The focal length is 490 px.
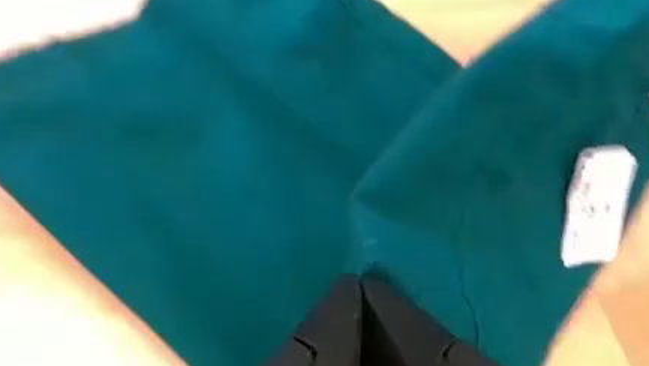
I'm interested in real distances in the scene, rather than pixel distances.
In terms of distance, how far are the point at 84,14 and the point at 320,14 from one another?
0.126m

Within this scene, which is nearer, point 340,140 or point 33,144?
point 33,144

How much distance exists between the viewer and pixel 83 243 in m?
0.198

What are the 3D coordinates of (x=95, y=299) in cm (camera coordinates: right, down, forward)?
(-9.5, 4.8, 19.4)

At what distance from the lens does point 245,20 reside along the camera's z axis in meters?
0.268

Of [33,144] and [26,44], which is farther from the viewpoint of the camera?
[26,44]

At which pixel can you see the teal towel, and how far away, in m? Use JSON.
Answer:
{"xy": [275, 162], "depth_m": 0.238}

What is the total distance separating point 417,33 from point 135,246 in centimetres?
20.2

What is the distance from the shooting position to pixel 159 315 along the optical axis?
195 mm

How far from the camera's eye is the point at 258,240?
0.219m

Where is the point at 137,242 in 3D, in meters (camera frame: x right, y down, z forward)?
(-0.081, 0.025, 0.204)

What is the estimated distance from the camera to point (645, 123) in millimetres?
310

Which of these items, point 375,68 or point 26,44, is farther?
point 375,68

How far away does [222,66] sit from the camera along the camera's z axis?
254 millimetres

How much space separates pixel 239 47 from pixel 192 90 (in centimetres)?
3.7

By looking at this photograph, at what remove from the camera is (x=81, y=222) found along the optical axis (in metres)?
0.201

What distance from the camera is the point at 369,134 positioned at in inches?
10.18

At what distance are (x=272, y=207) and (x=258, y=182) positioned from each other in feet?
0.047
